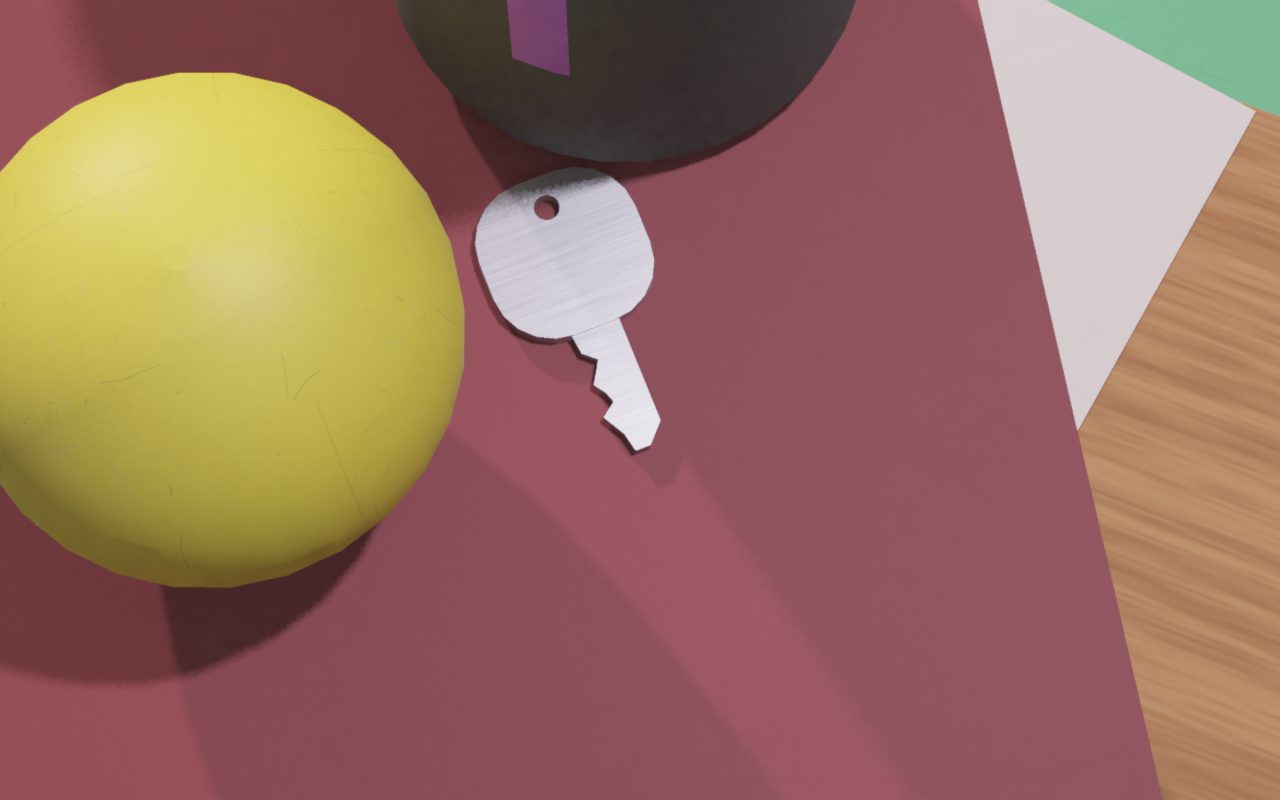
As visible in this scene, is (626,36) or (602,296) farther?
(602,296)

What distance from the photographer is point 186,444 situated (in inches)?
19.63

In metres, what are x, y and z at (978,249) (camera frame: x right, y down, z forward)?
(0.052, -0.023, 0.573)

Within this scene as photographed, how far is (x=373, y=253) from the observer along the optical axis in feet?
1.663

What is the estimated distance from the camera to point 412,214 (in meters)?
0.518

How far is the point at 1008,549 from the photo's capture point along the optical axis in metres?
0.561

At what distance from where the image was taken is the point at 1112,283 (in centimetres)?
117.4

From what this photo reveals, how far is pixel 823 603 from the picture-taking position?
559 mm

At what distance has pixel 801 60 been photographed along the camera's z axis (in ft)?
1.828

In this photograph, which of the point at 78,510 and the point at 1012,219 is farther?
the point at 1012,219

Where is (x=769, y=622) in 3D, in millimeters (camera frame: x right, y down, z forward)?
(19, 33, 558)

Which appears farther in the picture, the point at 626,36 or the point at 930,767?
the point at 930,767

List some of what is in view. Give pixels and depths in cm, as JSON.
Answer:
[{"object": "ball", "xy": [218, 330], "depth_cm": 49.5}]

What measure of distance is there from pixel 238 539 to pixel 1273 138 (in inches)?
28.74

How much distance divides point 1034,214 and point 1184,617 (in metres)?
0.136

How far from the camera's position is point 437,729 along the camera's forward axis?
0.554 m

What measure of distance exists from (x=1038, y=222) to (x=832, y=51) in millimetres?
606

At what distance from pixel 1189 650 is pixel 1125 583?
28 millimetres
